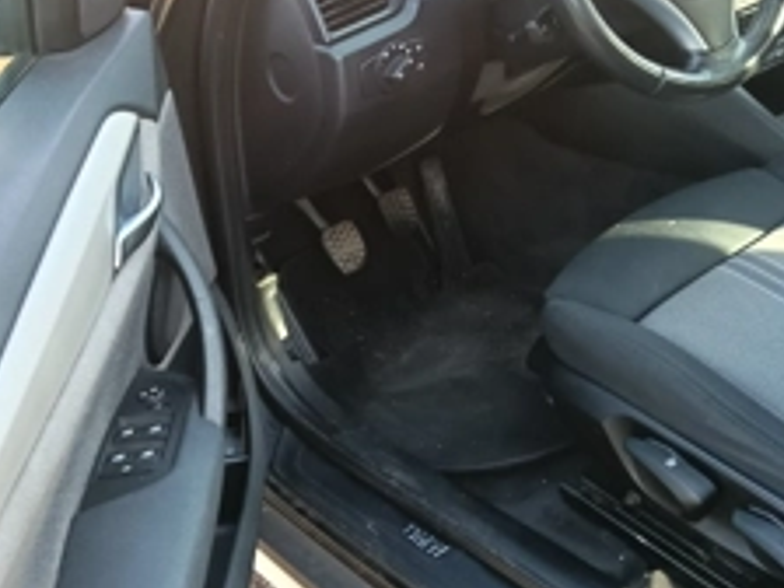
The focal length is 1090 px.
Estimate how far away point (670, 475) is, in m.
1.124
